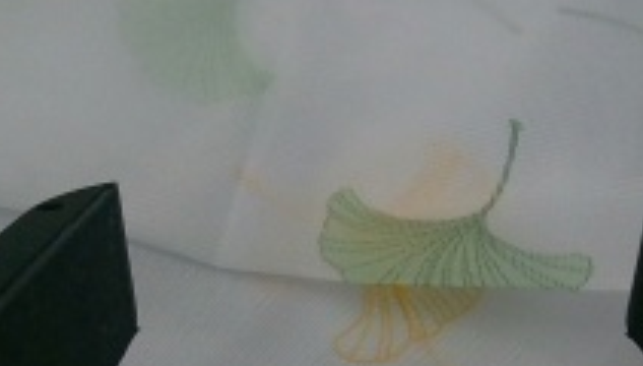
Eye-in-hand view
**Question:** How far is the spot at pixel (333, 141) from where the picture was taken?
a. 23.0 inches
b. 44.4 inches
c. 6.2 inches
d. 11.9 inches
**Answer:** c

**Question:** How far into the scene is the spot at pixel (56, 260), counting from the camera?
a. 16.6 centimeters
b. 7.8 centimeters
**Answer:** b

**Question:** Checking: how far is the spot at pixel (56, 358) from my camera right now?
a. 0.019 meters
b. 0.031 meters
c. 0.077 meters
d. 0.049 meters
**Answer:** c

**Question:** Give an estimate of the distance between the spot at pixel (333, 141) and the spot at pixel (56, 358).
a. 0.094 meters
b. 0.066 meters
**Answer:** a

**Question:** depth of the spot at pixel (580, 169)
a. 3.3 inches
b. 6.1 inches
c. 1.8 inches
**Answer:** b

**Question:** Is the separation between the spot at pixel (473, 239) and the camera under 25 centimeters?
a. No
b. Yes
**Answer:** b

